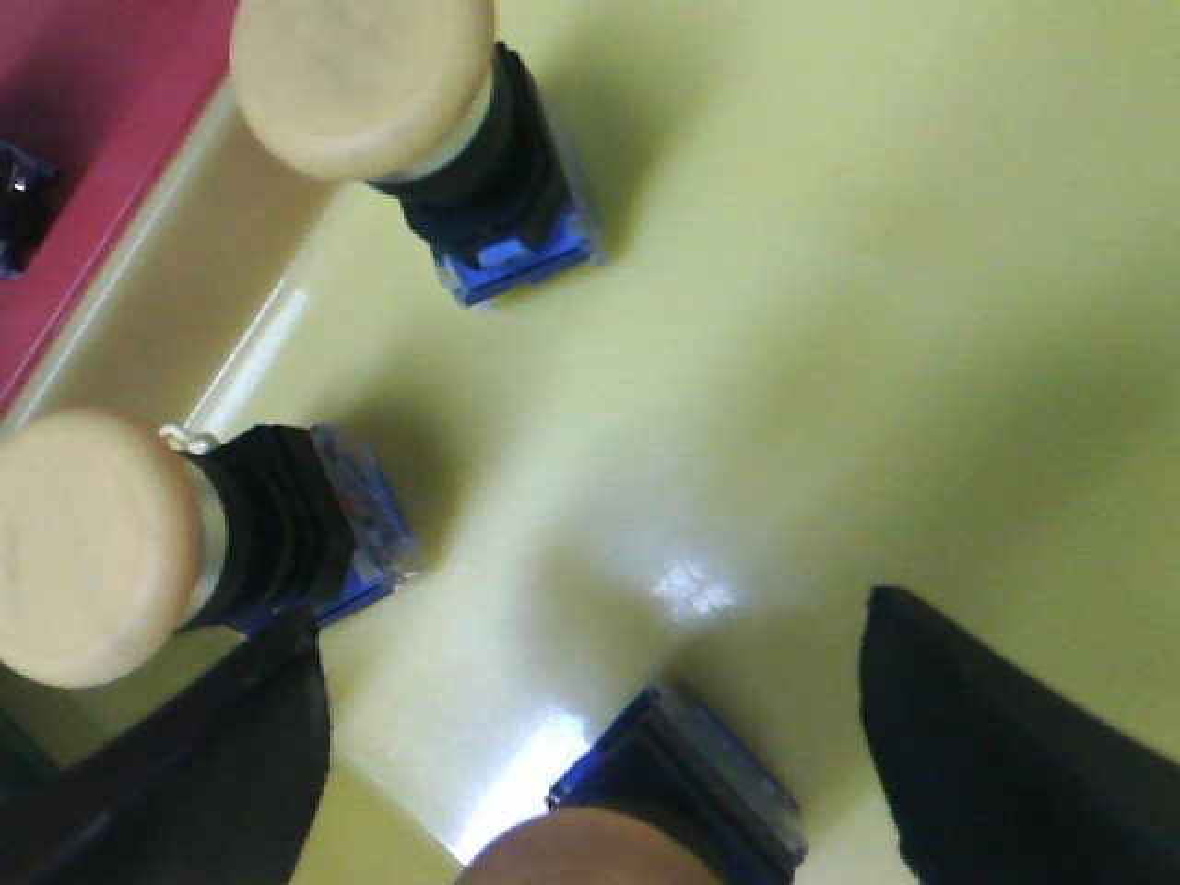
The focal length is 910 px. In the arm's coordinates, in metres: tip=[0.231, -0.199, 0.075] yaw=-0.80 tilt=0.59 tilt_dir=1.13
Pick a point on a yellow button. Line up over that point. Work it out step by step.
Yellow button: pixel (590, 854)
Going straight down, the gripper lands at: (684, 642)
Gap right in the picture ≈ 0.002 m
Gap up in the picture ≈ -0.016 m
Picture right, in the arm's axes = (cos(yaw), sin(yaw)) = (cos(-0.80), sin(-0.80)) = (0.697, -0.717)
Picture up, in the arm's axes = (-sin(yaw), cos(yaw)) = (0.717, 0.697)
Move = gap right · picture right + gap up · picture up = 0.002 · (0.697, -0.717) + (-0.016) · (0.717, 0.697) = (-0.010, -0.013) m
Goal = tip + move = (0.231, -0.199) + (-0.010, -0.013) = (0.221, -0.212) m
Length of the move = √((-0.010)² + (-0.013)²) = 0.016 m
Lined up before moving (within 0.02 m)? 0.016 < 0.02, so yes
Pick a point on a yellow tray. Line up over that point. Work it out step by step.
Yellow tray: pixel (849, 277)
Going straight down, the gripper lands at: (684, 642)
Gap right in the picture ≈ 0.036 m
Gap up in the picture ≈ 0.071 m
Picture right, in the arm's axes = (cos(yaw), sin(yaw)) = (cos(-0.80), sin(-0.80)) = (0.697, -0.717)
Picture up, in the arm's axes = (-sin(yaw), cos(yaw)) = (0.717, 0.697)
Move = gap right · picture right + gap up · picture up = 0.036 · (0.697, -0.717) + 0.071 · (0.717, 0.697) = (0.076, 0.024) m
Goal = tip + move = (0.231, -0.199) + (0.076, 0.024) = (0.307, -0.175) m
Length of the move = √(0.076² + 0.024²) = 0.080 m
Lined up before moving (within 0.02 m)? 0.080 ≥ 0.02, so no
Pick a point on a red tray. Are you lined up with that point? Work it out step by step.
Red tray: pixel (93, 94)
Going straight down, the gripper lands at: (684, 642)
Gap right in the picture ≈ -0.141 m
Gap up in the picture ≈ 0.135 m
Picture right, in the arm's axes = (cos(yaw), sin(yaw)) = (cos(-0.80), sin(-0.80)) = (0.697, -0.717)
Picture up, in the arm's axes = (-sin(yaw), cos(yaw)) = (0.717, 0.697)
Move = gap right · picture right + gap up · picture up = -0.141 · (0.697, -0.717) + 0.135 · (0.717, 0.697) = (-0.001, 0.195) m
Goal = tip + move = (0.231, -0.199) + (-0.001, 0.195) = (0.230, -0.004) m
Length of the move = √((-0.001)² + 0.195²) = 0.195 m
Lined up (within 0.02 m)? 0.195 ≥ 0.02, so no
